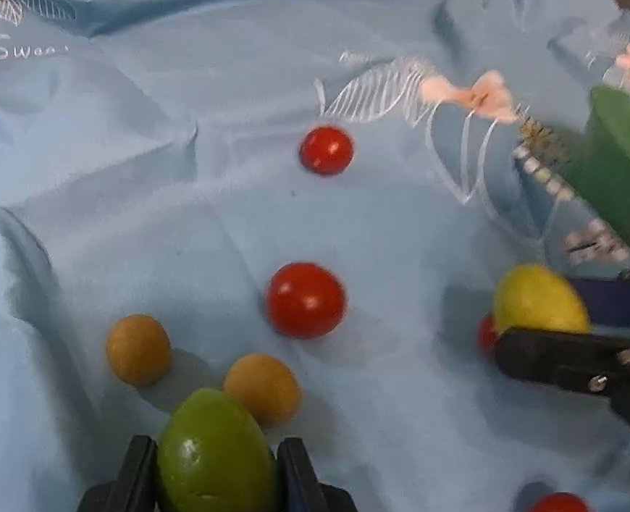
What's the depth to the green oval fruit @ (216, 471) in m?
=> 0.089
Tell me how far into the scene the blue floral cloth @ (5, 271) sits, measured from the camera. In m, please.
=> 0.145
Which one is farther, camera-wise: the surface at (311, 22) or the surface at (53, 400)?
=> surface at (311, 22)
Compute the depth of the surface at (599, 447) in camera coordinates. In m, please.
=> 0.164
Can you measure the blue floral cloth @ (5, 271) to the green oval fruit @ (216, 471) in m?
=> 0.123
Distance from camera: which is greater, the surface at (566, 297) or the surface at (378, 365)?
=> surface at (378, 365)
